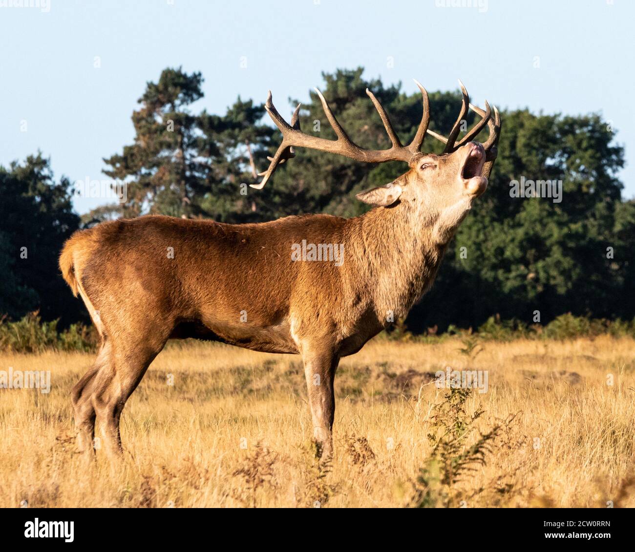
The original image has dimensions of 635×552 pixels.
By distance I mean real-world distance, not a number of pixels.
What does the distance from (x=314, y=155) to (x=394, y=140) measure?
39.0 m

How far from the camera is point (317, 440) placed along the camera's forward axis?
7.08 m

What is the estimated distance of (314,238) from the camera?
7.92 metres

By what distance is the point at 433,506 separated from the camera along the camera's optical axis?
5289mm

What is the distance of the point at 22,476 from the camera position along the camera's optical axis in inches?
229

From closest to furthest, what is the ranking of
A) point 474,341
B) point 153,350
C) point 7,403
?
1. point 153,350
2. point 7,403
3. point 474,341

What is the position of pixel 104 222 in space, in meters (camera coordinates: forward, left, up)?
(7.68, 1.81, 0.45)

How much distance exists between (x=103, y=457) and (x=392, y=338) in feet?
46.7

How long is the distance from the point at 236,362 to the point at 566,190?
1327 inches

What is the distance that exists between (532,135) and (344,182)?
9564 mm

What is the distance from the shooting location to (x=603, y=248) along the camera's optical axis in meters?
42.9

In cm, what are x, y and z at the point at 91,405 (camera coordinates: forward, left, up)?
(746, 186, -107)

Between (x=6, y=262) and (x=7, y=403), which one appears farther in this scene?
(x=6, y=262)

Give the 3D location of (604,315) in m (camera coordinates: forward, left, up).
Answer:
(43.78, -13.89, -1.93)

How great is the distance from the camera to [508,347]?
18.1 metres

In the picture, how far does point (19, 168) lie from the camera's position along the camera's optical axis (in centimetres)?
4719

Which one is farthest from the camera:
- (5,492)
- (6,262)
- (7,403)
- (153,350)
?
(6,262)

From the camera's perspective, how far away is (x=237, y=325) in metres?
7.52

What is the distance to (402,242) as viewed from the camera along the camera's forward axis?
7.92 meters

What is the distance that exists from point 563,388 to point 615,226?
38.2 metres

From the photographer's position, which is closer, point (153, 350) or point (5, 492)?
point (5, 492)

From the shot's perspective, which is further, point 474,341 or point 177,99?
point 177,99
